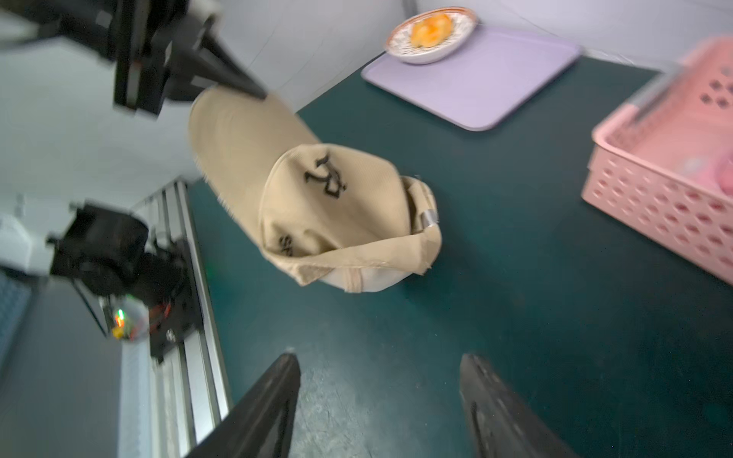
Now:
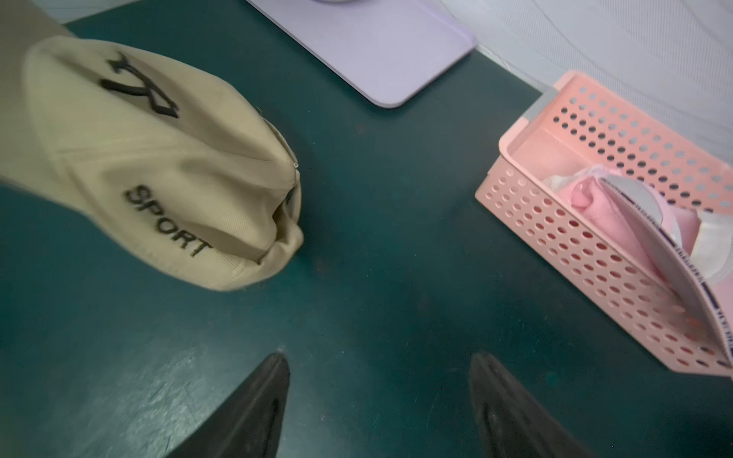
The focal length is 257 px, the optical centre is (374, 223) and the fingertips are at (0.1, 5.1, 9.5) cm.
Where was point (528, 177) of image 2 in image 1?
[639, 163]
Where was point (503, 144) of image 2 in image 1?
[598, 134]
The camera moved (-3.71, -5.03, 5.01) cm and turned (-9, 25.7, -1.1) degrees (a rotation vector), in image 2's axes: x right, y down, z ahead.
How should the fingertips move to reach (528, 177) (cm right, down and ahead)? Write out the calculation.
Same point in image 1: (639, 163)
Lens distortion: small
Corrected for the turn = (639, 163) rotated by (9, -25.7, 1.1) degrees = (475, 144)
Shift in x = 475 - 528 = -53 px
Pixels from centre = 475 - 374 = 101 px
Depth = (focal length × move right - pixels from centre × move ahead) / shift = (257 × (-3.71) - 101 × 5.01) / (-53) = (-953.47 - 506.01) / (-53) = -1459.48 / (-53) = 27.5 cm
Right of the camera ≈ 16.5 cm
Down from the camera ≈ -4.6 cm
From the fingertips = (right, down, depth) - fingertips = (16.5, -4.6, 27.5) - (0.1, 5.1, 9.5) = (16.4, -9.7, 18.0) cm
Between the fingers? no
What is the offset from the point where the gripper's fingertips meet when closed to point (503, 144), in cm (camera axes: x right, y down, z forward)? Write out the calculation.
Same point in image 1: (598, 134)
Lens distortion: small
Corrected for the turn = (598, 134) rotated by (9, -25.7, 1.1) degrees = (453, 115)
Shift in x = 453 - 503 = -50 px
Pixels from centre = 453 - 374 = 79 px
Depth = (focal length × move right - pixels from centre × move ahead) / shift = (257 × (-3.71) - 79 × 5.01) / (-50) = (-953.47 - 395.79) / (-50) = -1349.26 / (-50) = 27.0 cm
Right of the camera ≈ 13.5 cm
Down from the camera ≈ -7.7 cm
From the fingertips = (right, down, depth) - fingertips = (13.5, -7.7, 27.0) - (0.1, 5.1, 9.5) = (13.4, -12.8, 17.5) cm
Between the fingers? no
